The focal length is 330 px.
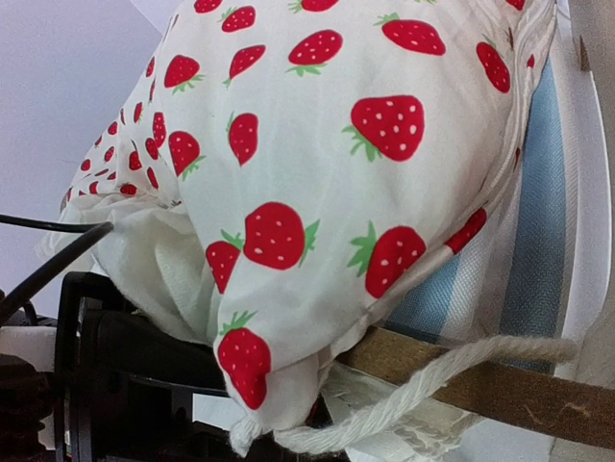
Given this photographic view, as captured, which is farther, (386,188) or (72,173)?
(72,173)

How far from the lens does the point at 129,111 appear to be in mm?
217

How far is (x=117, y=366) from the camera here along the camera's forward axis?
9.3 centimetres

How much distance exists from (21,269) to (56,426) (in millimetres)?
572

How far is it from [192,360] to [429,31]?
0.394ft

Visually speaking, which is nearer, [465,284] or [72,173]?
[465,284]

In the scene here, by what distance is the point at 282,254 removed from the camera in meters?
0.071

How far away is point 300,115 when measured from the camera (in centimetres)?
7.8

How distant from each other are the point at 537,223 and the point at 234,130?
98mm

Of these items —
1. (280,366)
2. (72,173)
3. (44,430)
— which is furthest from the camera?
(72,173)

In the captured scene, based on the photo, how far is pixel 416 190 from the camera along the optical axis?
0.066m

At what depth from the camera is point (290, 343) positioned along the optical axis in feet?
0.215

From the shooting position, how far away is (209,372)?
98 millimetres

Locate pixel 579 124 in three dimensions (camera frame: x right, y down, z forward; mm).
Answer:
(106, -41, 90)

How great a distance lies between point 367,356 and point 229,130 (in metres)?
0.072

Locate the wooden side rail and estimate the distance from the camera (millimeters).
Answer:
(500, 390), 55 millimeters

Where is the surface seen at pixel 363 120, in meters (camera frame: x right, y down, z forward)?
(0.014, -0.025, 0.072)

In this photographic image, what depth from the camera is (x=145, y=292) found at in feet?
0.364
